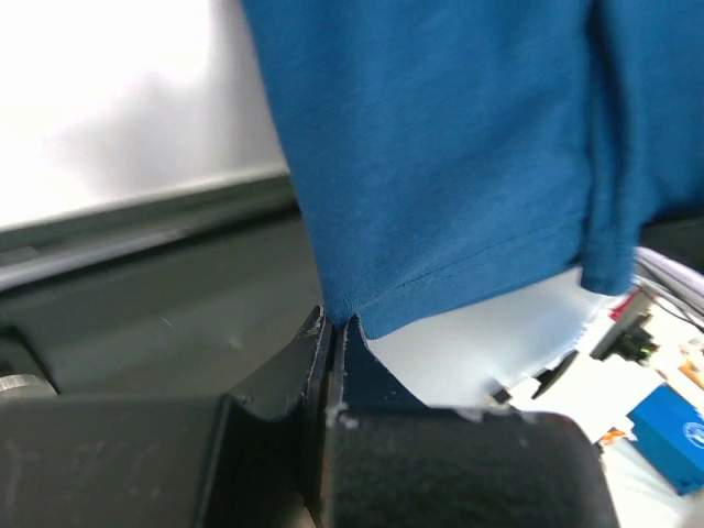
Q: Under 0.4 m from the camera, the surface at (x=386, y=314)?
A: yes
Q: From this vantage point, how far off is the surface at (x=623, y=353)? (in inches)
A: roughly 52.0 in
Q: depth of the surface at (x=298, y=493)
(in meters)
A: roughly 0.063 m
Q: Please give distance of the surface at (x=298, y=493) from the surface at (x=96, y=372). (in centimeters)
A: roughly 18.9 cm
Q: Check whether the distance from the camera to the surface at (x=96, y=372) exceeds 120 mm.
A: yes
